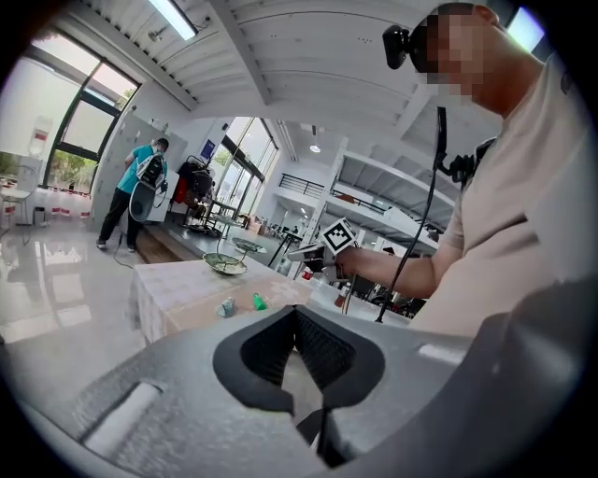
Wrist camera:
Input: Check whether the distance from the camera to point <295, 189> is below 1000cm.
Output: Yes
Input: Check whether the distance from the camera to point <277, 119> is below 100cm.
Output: No
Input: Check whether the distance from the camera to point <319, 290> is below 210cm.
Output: Yes
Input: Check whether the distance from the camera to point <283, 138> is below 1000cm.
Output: Yes
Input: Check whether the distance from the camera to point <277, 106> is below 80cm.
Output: No
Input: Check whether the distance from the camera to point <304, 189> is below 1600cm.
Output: Yes
